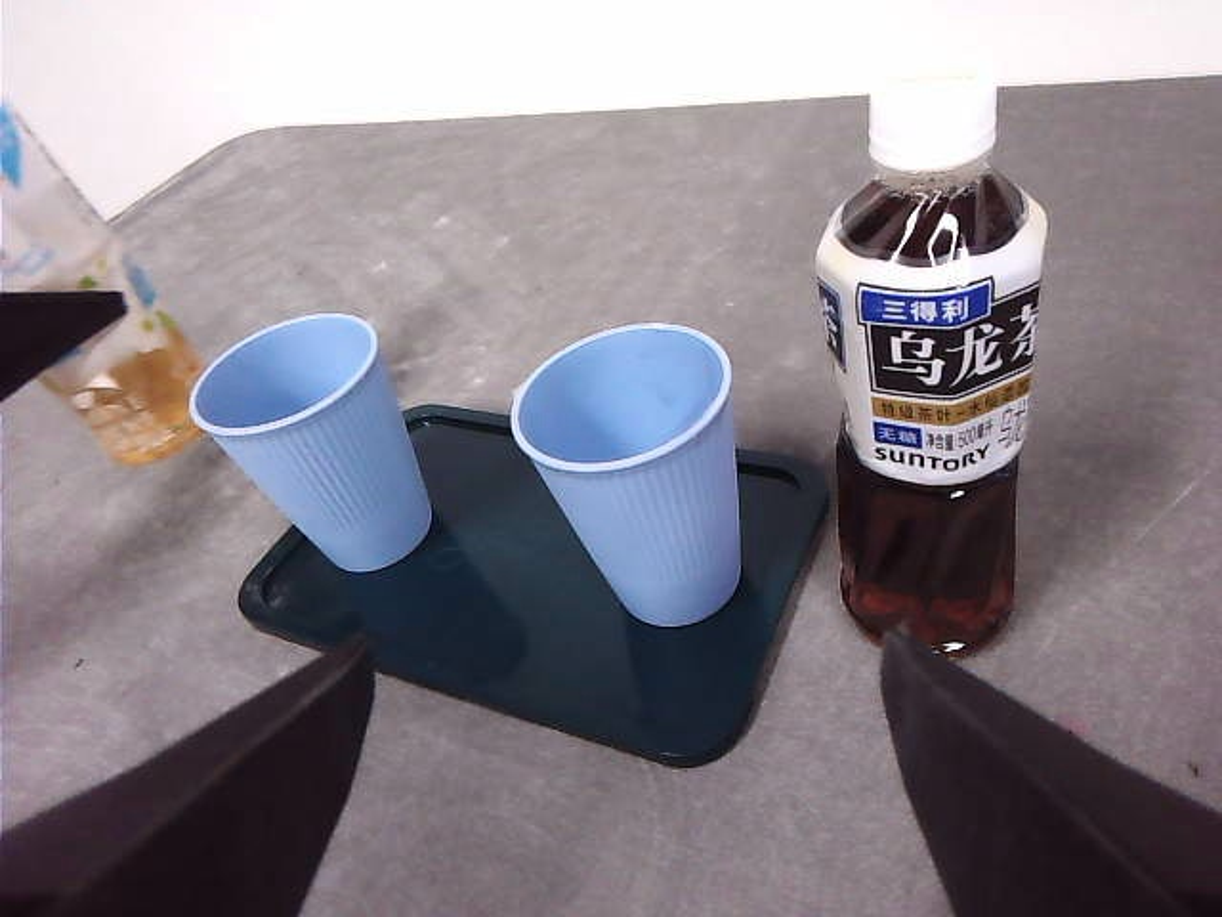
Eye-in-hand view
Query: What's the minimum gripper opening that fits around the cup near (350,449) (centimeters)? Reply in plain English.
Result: Edge to edge, the cup near (350,449) spans 7.3 cm.
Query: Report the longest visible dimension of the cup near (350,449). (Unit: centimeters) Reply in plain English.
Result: The overall length of the cup near (350,449) works out to 12.2 cm.
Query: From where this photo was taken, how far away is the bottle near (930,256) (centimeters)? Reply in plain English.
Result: The distance between the lens and the bottle near (930,256) is 21.9 cm.
